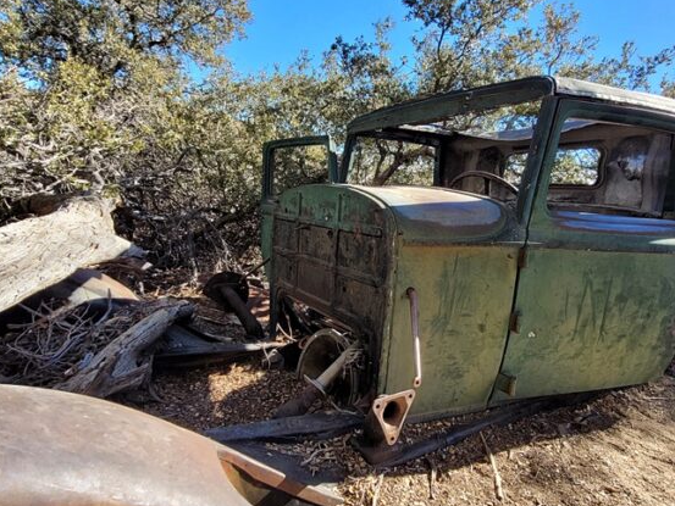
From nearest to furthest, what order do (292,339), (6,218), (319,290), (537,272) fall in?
1. (537,272)
2. (319,290)
3. (292,339)
4. (6,218)

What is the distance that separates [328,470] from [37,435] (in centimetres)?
146

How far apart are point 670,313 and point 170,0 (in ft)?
39.8

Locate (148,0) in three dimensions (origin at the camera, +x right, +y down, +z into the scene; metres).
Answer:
(-4.29, -5.81, 10.95)

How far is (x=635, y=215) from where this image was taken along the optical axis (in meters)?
3.13

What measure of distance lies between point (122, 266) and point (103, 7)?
7953 millimetres

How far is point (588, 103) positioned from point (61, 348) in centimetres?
378

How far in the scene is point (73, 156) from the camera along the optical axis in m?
5.48

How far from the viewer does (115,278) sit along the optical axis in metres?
6.01

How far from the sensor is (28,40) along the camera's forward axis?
10.2 m

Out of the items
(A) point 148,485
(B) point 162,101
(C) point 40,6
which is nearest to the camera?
(A) point 148,485

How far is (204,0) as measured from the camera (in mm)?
11391

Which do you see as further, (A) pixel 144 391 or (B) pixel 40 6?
(B) pixel 40 6

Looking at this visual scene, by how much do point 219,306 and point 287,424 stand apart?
288 cm

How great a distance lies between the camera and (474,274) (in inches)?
93.6

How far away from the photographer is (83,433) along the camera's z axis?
1385mm

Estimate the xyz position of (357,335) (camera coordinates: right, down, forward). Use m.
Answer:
(0.12, 0.48, 2.68)

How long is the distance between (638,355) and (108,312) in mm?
4026

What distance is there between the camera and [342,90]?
8.76 metres

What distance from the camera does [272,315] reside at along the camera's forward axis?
154 inches

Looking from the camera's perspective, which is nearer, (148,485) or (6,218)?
(148,485)

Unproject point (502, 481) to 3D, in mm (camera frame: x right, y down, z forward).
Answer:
(894, 1227, 2447)

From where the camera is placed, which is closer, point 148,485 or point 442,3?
point 148,485
